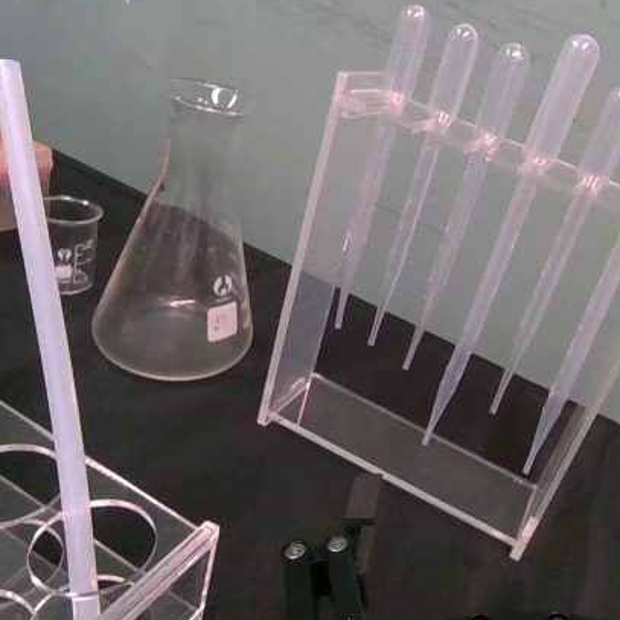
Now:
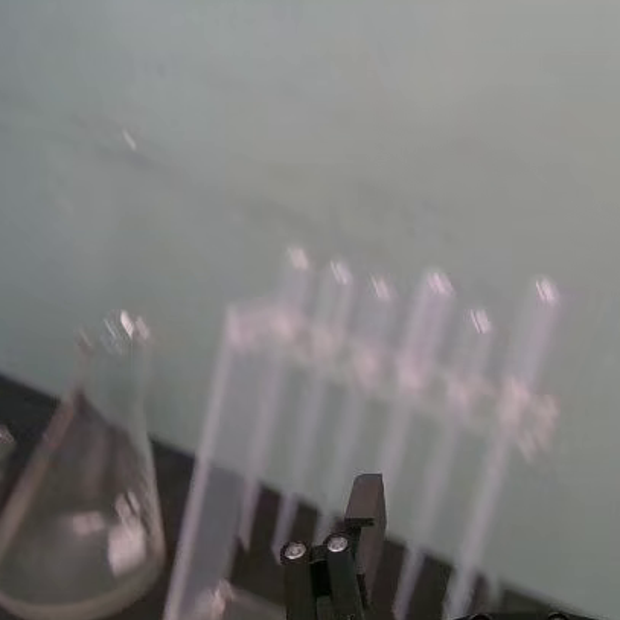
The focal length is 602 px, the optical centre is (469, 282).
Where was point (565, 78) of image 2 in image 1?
out of view
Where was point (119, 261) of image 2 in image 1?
[182, 67]
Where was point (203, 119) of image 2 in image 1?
out of view
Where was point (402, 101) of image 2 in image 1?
out of view
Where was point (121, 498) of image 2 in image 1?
[215, 281]
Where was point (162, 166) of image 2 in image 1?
out of view
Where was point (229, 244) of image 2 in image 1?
[296, 52]
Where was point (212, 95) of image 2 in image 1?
out of view
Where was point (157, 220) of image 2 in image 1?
[221, 22]
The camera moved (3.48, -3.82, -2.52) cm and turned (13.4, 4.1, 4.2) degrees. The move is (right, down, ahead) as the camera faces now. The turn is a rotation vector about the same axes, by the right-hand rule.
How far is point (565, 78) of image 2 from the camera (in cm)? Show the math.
Same point in image 1: out of view, so can't triangulate
Estimated depth ≈ 64.1 cm
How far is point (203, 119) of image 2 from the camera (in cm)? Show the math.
Same point in image 1: out of view, so can't triangulate
Estimated depth ≈ 75.4 cm
